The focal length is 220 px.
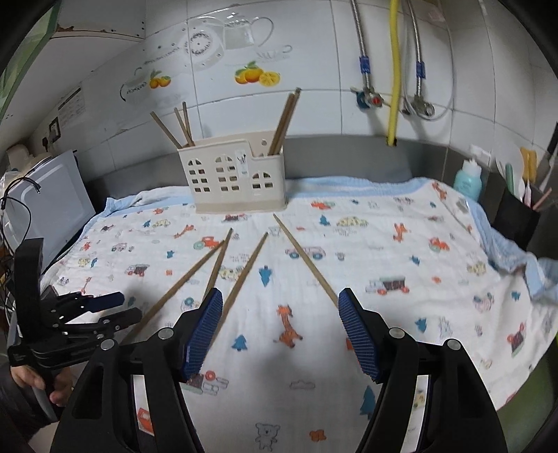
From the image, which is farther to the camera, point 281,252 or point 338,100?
point 338,100

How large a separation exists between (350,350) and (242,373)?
0.107m

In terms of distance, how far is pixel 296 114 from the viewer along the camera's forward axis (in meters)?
0.428

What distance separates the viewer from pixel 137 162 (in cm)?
49.9

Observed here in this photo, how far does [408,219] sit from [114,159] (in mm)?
788

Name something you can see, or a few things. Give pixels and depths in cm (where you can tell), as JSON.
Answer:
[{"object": "white appliance", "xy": [52, 202]}, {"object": "yellow hose", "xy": [396, 70], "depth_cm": 30.8}, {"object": "teal bottle", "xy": [467, 181]}, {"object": "cream utensil holder", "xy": [237, 184], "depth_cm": 37.8}]

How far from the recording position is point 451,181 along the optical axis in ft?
1.353

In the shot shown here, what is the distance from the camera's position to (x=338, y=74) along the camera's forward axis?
36.1 centimetres

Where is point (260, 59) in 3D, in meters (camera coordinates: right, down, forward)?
(-0.039, -0.389, 0.350)

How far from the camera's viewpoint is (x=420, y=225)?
32.3cm

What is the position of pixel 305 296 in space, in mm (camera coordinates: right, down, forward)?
(31, 69, 242)

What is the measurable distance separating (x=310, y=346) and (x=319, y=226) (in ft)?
0.674

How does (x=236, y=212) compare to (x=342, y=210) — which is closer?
(x=342, y=210)

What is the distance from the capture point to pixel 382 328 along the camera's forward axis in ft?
0.257

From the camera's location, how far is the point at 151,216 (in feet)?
1.480

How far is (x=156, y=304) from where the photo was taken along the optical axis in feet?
0.801

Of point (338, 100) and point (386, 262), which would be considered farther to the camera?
point (338, 100)

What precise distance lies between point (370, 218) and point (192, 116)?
18.08 inches
